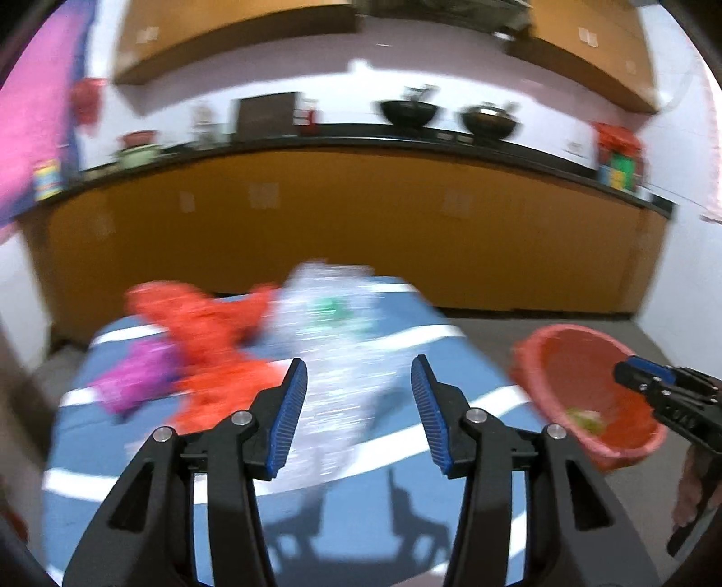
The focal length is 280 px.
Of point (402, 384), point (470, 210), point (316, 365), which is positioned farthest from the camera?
point (470, 210)

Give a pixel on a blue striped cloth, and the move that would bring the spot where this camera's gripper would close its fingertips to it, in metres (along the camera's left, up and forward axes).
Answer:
(316, 510), offset (0.034, -0.134, 0.035)

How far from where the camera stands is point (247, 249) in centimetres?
115.7

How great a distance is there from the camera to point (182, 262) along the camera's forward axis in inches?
47.55

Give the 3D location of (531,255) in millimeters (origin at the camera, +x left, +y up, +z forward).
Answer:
(-773, 172, 1080)

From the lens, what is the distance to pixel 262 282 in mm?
1238

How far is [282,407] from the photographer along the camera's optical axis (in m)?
0.082

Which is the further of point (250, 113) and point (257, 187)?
point (250, 113)

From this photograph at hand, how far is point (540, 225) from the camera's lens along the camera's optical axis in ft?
3.303

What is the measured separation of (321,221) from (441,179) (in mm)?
500

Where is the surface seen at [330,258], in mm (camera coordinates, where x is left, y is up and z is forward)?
(128, 145, 1160)

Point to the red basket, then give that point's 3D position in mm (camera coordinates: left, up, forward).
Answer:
(582, 384), at (-428, -175, 387)

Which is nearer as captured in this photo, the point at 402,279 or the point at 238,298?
the point at 238,298

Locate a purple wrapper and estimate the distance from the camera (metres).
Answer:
(131, 379), 0.211 metres

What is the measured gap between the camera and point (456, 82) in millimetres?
1178

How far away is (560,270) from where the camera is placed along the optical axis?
1097mm

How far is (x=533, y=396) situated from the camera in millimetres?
270

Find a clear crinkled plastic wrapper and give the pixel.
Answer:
[343,343]

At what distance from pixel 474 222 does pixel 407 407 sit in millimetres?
967

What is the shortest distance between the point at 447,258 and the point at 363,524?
42.55 inches

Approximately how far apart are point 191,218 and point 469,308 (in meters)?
1.382
